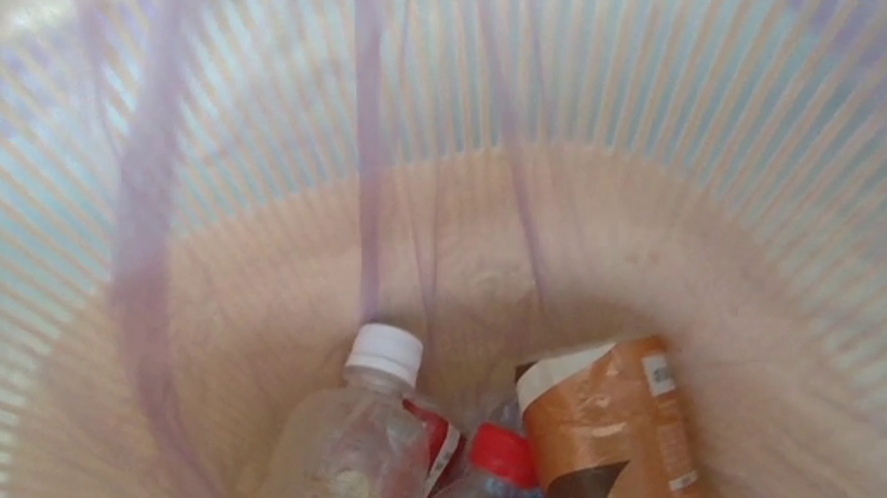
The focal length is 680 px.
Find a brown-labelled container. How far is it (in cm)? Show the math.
Pixel: (600, 406)
Edges: (540, 481), (688, 444)
Span in the image = sqrt((688 - 540)^2 + (481 - 444)^2) = 153 px
Actual span ≈ 5.5 cm
Distance from the camera = focal length * actual span / span in the image = 680 * 5.5 / 153 = 24.4 cm
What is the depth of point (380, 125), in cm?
19.3
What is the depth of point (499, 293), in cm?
28.8
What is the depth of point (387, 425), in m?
0.280
